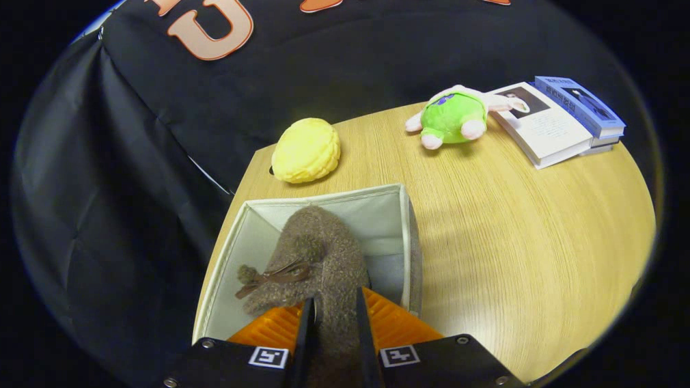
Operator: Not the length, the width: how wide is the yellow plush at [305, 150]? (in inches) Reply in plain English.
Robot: Width-wise, the yellow plush at [305, 150] comes in at 6.0 in.
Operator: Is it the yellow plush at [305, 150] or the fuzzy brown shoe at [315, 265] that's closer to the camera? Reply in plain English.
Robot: Measured from the camera, the closer of the yellow plush at [305, 150] and the fuzzy brown shoe at [315, 265] is the fuzzy brown shoe.
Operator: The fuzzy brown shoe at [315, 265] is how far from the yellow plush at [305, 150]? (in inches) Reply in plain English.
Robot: The vector from the yellow plush at [305, 150] to the fuzzy brown shoe at [315, 265] has a length of 12.5 in.
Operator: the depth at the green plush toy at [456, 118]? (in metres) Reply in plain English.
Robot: The range from the camera to the green plush toy at [456, 118] is 0.314 m.
